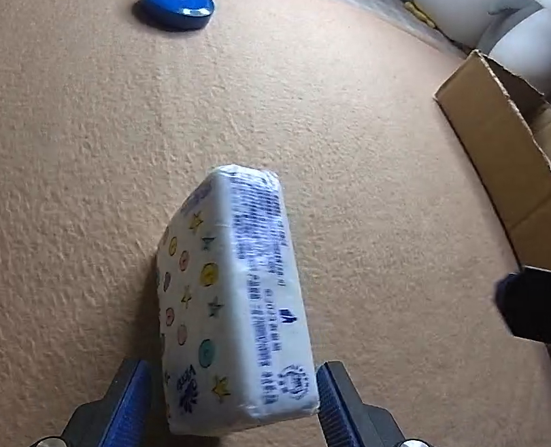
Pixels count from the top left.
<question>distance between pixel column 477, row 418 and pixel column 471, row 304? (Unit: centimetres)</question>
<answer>Roughly 7.2 cm.</answer>
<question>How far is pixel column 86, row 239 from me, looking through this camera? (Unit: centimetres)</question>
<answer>Roughly 14.7 cm.</answer>
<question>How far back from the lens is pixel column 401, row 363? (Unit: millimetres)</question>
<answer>Roughly 187 mm.</answer>
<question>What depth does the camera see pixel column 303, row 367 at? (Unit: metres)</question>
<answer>Roughly 0.106 m.</answer>
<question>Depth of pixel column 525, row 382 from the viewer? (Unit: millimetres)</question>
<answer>Roughly 229 mm.</answer>
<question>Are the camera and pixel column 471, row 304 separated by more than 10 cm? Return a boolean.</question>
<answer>True</answer>
